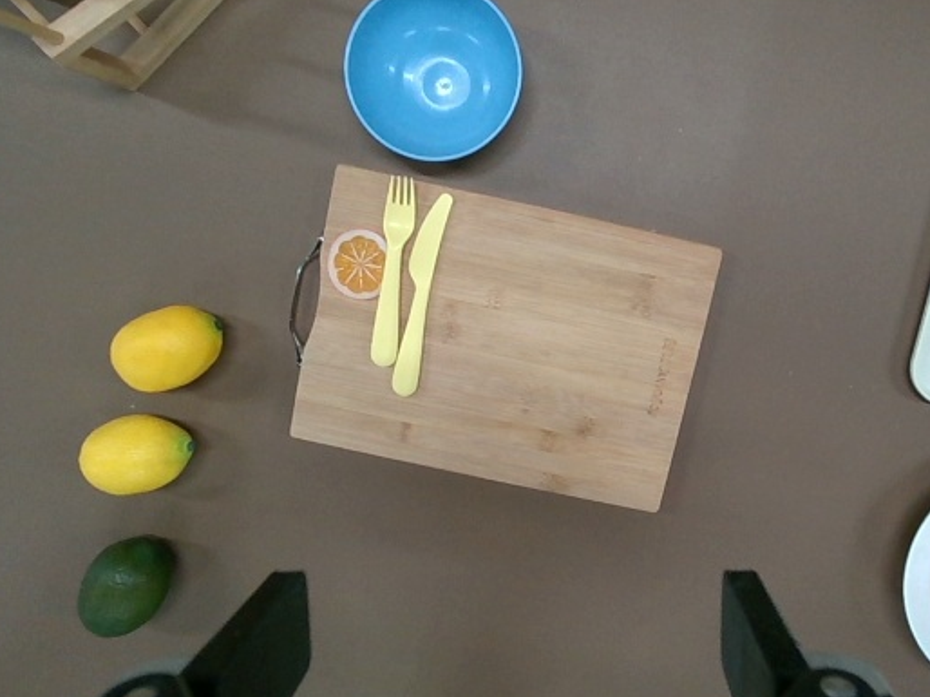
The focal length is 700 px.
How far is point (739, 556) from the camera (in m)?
0.639
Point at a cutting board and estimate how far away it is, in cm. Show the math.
Pixel: (565, 317)
Edge pixels: (318, 300), (690, 384)
Apparent size = sqrt((690 - 318)^2 + (384 - 300)^2) = 381 px
Physical size ≈ 32.5 cm
Depth = focal length * physical size / apparent size = 700 * 32.5 / 381 = 59.7 cm
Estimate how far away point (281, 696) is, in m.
0.135
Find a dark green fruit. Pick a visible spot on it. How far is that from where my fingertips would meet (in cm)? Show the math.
Where the fingertips would meet: at (517, 586), depth ≈ 16.4 cm
Dark green fruit: at (127, 580), depth ≈ 58.1 cm
Ahead = object depth - fingertip depth = 58.1 - 16.4 = 41.7 cm
Right of the fingertips ≈ -35.2 cm
Down from the fingertips ≈ 15.5 cm
Straight-line distance = sqrt(ahead^2 + right^2 + down^2) = sqrt(41.7^2 + (-35.2)^2 + 15.5^2) = 56.7 cm
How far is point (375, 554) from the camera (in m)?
0.633
